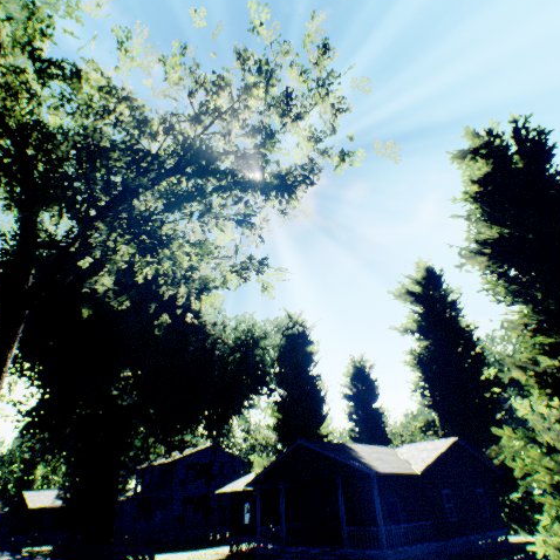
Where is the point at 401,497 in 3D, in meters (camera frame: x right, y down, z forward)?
(7.72, 13.67, 25.29)

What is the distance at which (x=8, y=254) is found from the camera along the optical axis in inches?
1229

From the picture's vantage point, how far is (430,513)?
2382 cm

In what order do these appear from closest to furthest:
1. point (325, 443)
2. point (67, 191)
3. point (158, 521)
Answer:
point (67, 191), point (325, 443), point (158, 521)

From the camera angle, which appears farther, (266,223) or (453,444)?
(453,444)

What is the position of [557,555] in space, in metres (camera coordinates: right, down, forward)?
(7.62, 7.50, 11.05)

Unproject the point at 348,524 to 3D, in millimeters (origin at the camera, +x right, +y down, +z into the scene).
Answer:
(4719, 16610, 27527)

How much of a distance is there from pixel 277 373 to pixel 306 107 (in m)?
29.2

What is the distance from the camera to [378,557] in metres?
20.4

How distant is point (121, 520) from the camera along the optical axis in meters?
53.9

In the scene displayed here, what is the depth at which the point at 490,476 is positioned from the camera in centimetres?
3173

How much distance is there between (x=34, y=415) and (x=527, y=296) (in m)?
45.8

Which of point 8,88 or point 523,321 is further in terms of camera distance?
point 523,321

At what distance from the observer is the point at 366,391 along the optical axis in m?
43.0

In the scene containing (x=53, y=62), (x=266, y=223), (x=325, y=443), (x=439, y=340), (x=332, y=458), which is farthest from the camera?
(x=439, y=340)

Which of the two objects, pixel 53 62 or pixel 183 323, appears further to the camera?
pixel 183 323

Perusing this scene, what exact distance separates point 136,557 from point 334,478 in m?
13.9

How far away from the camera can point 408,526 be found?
22117 millimetres

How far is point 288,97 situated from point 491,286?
11.2 m

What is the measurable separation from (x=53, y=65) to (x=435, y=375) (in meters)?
36.6

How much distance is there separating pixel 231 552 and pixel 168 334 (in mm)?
19921

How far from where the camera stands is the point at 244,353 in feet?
126

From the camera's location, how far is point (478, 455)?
29722 millimetres
